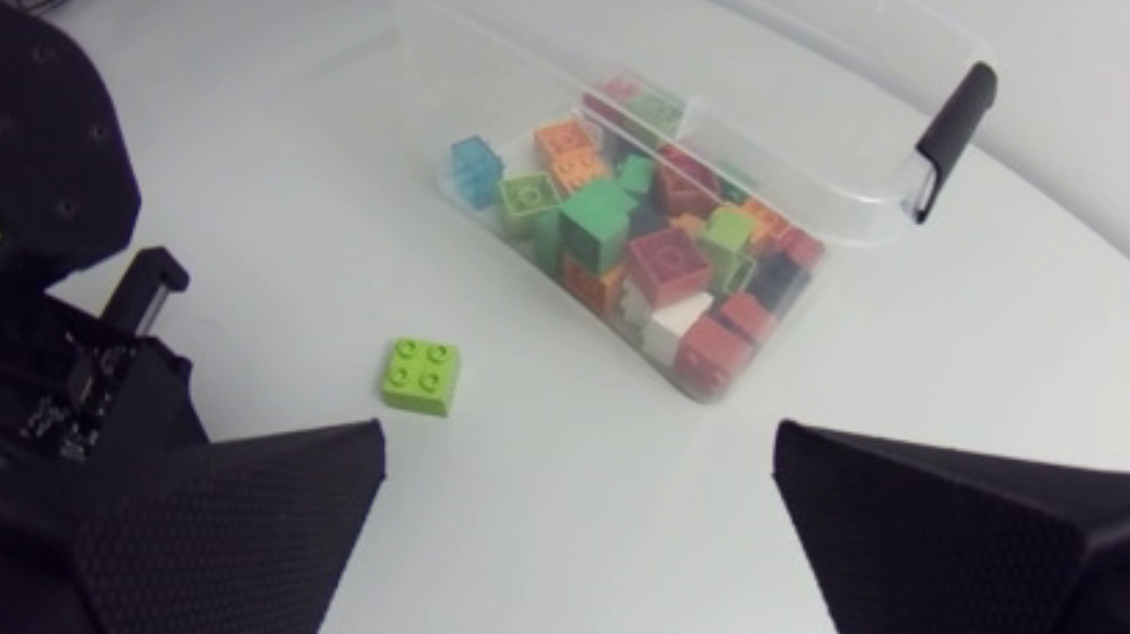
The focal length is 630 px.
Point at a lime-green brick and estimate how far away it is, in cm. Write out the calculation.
Location: (419, 386)
Opposite edges: (414, 411), (426, 340)
Size in the image = sqrt((426 - 414)**2 + (411 - 340)**2) = 72 px
True size ~ 3.6 cm
Distance from the camera = focal length * true size / size in the image = 630 * 3.6 / 72 = 31.5 cm
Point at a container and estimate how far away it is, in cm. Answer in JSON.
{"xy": [702, 103], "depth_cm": 18.5}
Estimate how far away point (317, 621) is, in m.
0.075
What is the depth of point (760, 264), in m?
0.226
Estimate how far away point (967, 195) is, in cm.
45.8
